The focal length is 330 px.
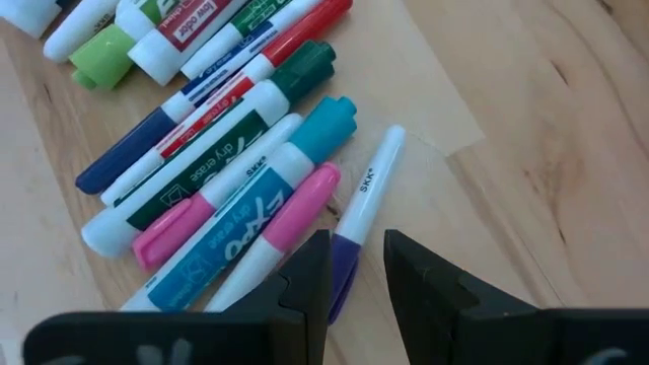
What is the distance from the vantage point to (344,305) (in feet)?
0.43

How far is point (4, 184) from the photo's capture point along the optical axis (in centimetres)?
14.5

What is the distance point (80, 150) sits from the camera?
0.481ft

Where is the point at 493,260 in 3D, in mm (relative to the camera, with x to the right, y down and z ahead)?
(68, 31, 134)

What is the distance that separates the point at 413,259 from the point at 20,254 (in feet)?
0.54

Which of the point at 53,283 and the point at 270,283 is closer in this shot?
the point at 270,283

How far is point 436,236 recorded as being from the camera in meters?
0.14

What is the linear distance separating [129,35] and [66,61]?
0.04m

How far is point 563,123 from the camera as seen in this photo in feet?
0.47

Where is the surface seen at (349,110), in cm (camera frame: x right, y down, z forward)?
(0.9, -2.9, 13.2)

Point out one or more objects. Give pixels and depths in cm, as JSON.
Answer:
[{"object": "purple cap", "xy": [345, 266], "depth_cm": 12.5}]

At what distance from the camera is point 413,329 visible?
8.0cm

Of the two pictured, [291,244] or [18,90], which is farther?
[18,90]

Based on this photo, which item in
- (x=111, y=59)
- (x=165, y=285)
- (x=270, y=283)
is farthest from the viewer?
(x=111, y=59)

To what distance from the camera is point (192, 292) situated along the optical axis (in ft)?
0.40

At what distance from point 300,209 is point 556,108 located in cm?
12.0

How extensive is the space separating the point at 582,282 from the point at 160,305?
0.16 meters

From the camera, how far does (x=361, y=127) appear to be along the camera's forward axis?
5.69 inches
